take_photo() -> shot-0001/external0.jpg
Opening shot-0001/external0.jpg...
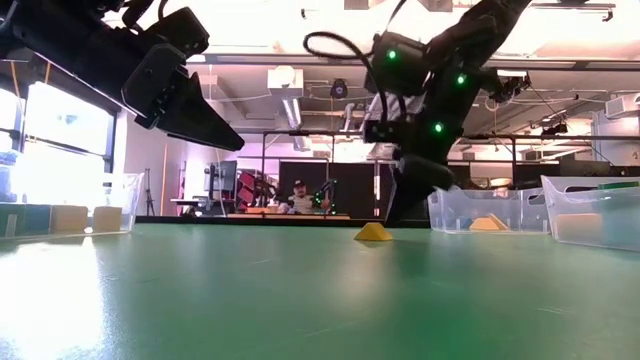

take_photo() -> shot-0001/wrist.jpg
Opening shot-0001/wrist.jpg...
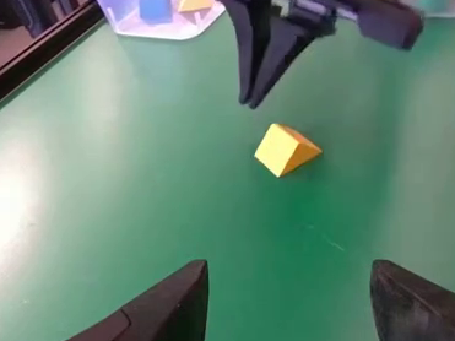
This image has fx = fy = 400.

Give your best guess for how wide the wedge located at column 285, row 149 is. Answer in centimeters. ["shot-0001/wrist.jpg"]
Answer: 3 cm
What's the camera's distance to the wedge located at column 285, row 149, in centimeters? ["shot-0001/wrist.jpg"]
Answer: 27 cm
